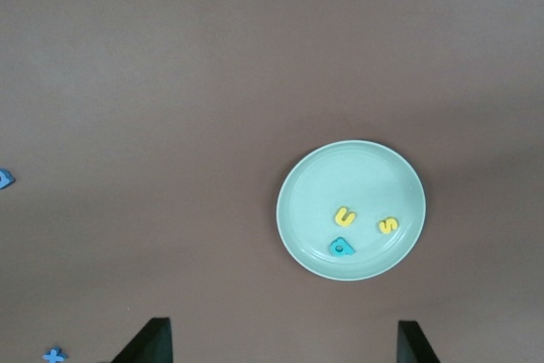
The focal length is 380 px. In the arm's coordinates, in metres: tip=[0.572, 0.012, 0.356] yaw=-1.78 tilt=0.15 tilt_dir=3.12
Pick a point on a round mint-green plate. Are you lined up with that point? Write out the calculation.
Round mint-green plate: pixel (361, 177)
Spot straight below the gripper: (294, 165)
Offset right in the picture ≈ 0.089 m
Offset up in the picture ≈ -0.021 m
Picture right, in the arm's axes = (cos(yaw), sin(yaw)) = (cos(-1.78), sin(-1.78)) = (-0.208, -0.978)
Picture up, in the arm's axes = (-sin(yaw), cos(yaw)) = (0.978, -0.208)
Move = offset right · picture right + offset up · picture up = 0.089 · (-0.208, -0.978) + (-0.021) · (0.978, -0.208) = (-0.039, -0.083) m
New position = tip + move = (0.572, 0.012) + (-0.039, -0.083) = (0.533, -0.071) m
Distance to move = √((-0.039)² + (-0.083)²) = 0.092 m
Lined up (within 0.02 m)? 0.092 ≥ 0.02, so no
